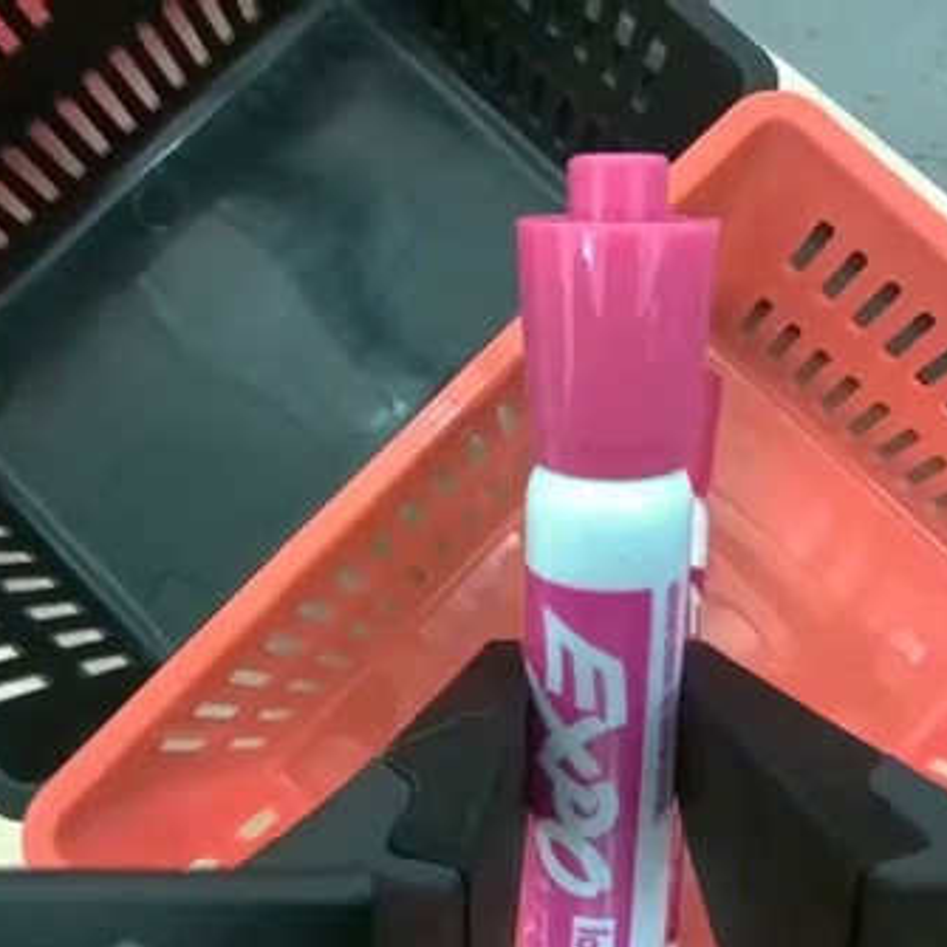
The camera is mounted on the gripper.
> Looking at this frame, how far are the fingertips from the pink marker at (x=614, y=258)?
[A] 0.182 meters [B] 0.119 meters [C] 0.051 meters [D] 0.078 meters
C
